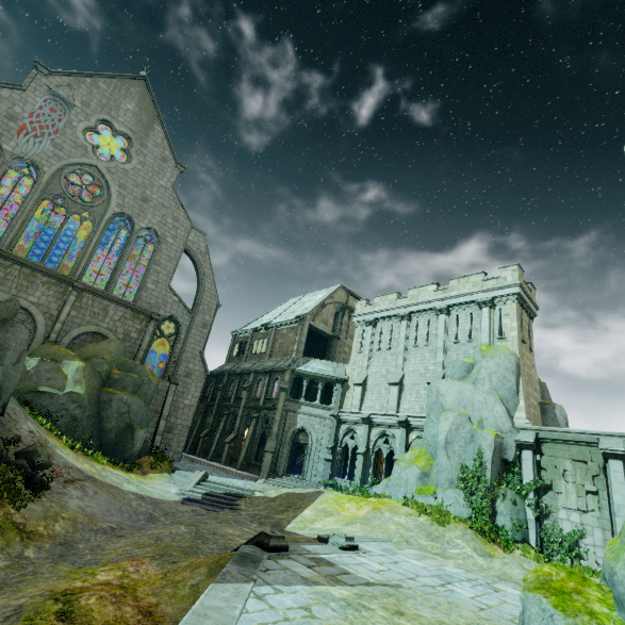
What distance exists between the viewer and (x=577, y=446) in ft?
55.7

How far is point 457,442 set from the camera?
18617 mm

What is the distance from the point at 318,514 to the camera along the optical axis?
52.0 feet

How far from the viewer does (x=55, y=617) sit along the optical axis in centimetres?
553

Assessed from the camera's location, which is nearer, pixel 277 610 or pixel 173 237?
pixel 277 610

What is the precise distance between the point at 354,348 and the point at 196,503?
18.2 m

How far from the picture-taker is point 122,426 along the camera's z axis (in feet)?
69.2

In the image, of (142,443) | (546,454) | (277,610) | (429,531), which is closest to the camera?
(277,610)

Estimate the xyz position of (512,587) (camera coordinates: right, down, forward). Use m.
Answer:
(6.14, 8.46, 10.30)

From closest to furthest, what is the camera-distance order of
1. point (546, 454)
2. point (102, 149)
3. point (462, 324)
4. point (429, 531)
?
point (429, 531) → point (546, 454) → point (462, 324) → point (102, 149)

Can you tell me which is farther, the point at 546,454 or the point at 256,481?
the point at 256,481

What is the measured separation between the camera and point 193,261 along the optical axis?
104 ft

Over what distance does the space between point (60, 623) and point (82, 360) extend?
19129 mm

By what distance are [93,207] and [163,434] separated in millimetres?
18468

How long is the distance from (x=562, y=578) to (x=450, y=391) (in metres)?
17.0

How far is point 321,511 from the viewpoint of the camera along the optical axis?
16.2 meters

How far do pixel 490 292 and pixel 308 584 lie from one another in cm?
2226

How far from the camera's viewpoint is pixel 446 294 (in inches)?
1040

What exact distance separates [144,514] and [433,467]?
15.6m

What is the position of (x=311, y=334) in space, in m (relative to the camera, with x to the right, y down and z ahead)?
(-0.18, 3.29, 48.26)

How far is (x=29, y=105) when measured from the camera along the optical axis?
24.5 meters

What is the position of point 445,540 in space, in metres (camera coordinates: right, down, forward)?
(5.58, 9.60, 14.10)

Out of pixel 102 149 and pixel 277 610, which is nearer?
pixel 277 610
